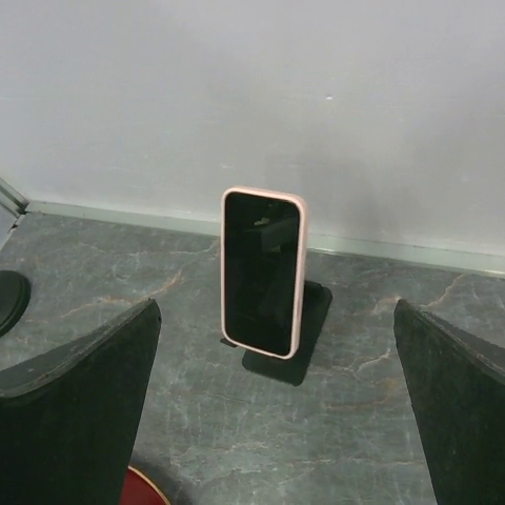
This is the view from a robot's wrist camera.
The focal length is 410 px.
<question>How much lateral travel brings the tool tip in line with the black phone stand located at column 285, row 370, in mm? Answer in a sentence.</question>
<answer>The side-to-side move that centers the gripper on the black phone stand located at column 285, row 370 is 6 mm to the right.</answer>
<question>How far do I shift left or right to line up with the pink-cased phone located at column 266, row 194, in mm? Answer in a sentence.</question>
<answer>The left/right displacement of the pink-cased phone located at column 266, row 194 relative to the tool tip is 9 mm to the left.</answer>
<question>If the gripper moves 230 mm in the direction it points, is it still short of the black phone stand located at column 285, row 370, or not? Reply YES or NO.</question>
<answer>NO</answer>
